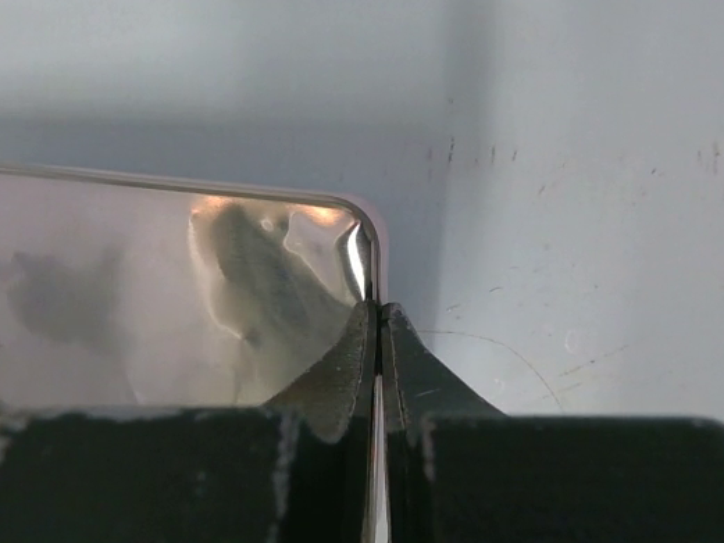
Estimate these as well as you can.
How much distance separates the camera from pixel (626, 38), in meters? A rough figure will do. 0.16
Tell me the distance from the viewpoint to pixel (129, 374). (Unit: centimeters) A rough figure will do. 23
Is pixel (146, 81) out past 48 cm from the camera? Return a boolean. false
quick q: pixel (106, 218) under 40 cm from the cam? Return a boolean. true
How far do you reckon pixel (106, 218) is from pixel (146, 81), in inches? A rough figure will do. 2
